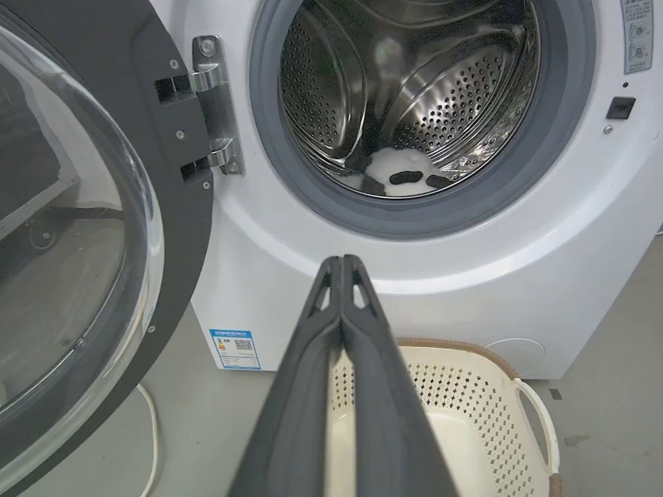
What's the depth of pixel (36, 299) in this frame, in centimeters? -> 30.4 centimeters
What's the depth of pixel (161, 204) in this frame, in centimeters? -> 34.7 centimeters
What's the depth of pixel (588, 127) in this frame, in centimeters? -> 37.4 centimeters
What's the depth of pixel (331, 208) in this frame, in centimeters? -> 46.2 centimeters
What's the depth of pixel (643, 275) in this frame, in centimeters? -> 83.7 centimeters
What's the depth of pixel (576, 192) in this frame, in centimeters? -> 41.5 centimeters
